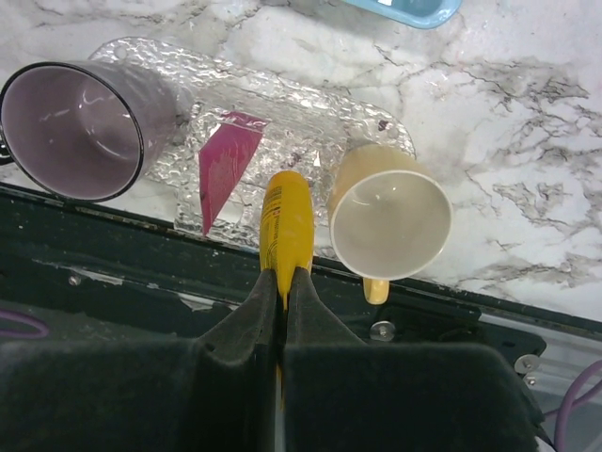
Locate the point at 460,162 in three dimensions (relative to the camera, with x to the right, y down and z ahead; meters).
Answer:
(0.140, -0.059, 0.330)

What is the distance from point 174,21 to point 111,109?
87 millimetres

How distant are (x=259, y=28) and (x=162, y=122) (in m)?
0.104

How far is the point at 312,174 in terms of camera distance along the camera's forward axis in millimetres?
332

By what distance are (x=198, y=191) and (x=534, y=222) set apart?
0.325 meters

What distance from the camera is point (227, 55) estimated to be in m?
0.291

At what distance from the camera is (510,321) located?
412mm

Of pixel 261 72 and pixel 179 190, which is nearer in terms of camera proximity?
pixel 261 72

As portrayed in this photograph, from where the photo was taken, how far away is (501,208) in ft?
1.147

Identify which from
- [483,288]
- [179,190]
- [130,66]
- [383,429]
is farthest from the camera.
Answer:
[483,288]

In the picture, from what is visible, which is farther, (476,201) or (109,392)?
(476,201)

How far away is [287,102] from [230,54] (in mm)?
57

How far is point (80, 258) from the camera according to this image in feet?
1.235

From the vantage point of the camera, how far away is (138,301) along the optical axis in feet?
1.305

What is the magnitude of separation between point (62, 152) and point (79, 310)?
8.28 inches

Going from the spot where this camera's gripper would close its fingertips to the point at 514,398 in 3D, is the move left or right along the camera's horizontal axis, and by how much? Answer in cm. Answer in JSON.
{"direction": "right", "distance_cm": 2.4}

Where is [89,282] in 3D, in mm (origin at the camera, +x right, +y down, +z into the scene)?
(-226, 56, 386)

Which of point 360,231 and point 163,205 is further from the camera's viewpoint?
point 163,205

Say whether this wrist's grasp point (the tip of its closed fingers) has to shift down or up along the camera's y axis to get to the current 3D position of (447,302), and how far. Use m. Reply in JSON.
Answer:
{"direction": "down", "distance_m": 0.061}

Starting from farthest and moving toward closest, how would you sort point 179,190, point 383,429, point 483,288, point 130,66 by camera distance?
point 483,288, point 179,190, point 130,66, point 383,429

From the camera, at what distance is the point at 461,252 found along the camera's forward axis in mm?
372

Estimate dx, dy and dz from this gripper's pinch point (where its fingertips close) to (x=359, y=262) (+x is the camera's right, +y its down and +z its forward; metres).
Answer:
(0.045, 0.004, 0.113)

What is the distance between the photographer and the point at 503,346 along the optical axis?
42.1 cm

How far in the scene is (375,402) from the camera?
0.099 ft

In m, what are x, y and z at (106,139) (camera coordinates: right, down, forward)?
(-0.166, -0.075, 0.308)

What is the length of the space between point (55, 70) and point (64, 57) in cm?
9.8

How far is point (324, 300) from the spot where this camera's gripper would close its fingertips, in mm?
258
